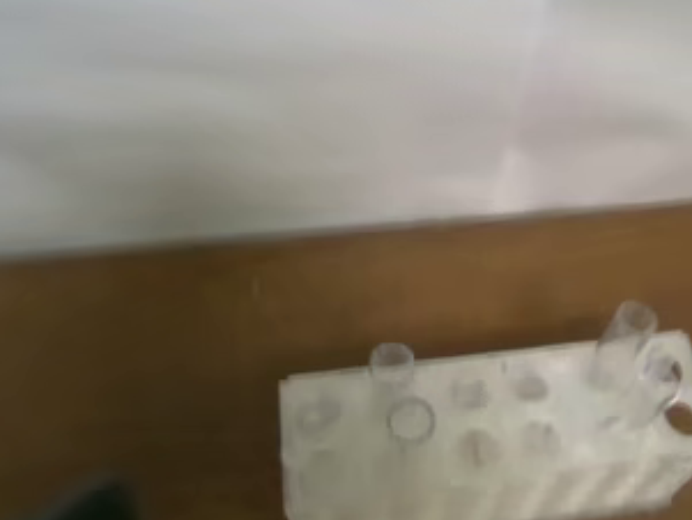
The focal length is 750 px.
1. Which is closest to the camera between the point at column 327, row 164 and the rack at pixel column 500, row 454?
The rack at pixel column 500, row 454
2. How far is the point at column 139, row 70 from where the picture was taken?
35.8 cm
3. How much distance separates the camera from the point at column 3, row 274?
45.5 cm
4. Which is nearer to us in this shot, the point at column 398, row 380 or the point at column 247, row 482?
The point at column 398, row 380
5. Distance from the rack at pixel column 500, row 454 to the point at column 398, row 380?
5.0 cm
